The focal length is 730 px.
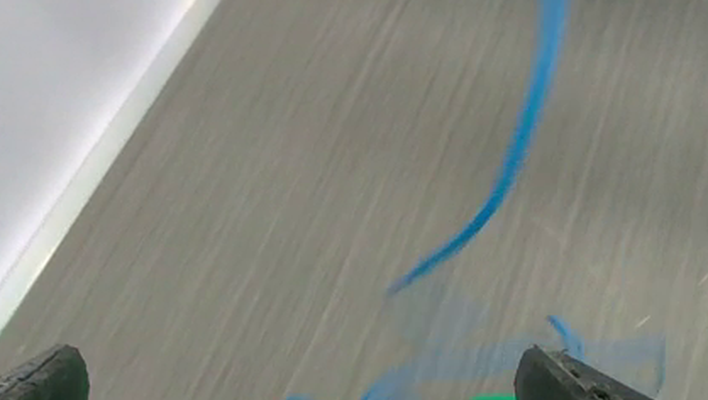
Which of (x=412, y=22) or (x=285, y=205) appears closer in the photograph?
(x=285, y=205)

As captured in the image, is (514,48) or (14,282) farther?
(514,48)

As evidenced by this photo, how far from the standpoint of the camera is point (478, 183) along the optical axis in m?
0.50

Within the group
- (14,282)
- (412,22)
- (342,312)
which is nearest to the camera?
(342,312)

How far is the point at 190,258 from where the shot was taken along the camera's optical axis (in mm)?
492

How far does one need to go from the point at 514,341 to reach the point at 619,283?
7.5 cm

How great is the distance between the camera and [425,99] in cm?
54.9

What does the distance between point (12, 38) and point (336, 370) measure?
30.1cm

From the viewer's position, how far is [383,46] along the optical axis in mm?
583

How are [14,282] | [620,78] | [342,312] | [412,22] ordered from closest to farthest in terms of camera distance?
[342,312]
[14,282]
[620,78]
[412,22]

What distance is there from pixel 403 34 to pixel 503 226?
0.19 m

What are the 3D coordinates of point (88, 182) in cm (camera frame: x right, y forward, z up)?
(-19.7, 53.9, 1.3)

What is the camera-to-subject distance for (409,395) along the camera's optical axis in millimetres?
423

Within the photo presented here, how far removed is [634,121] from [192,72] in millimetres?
333

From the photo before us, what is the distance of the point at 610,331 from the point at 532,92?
191 mm

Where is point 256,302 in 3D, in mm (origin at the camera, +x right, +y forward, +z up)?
(-63, 468, -67)

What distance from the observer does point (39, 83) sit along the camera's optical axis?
0.51 meters

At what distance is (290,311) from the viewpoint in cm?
46.2

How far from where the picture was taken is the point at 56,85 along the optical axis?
1.729 feet

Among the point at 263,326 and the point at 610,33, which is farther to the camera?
the point at 610,33

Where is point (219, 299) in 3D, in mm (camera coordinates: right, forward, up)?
(-88, 473, -65)

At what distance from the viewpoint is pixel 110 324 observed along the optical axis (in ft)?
1.54

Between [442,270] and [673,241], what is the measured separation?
144 mm
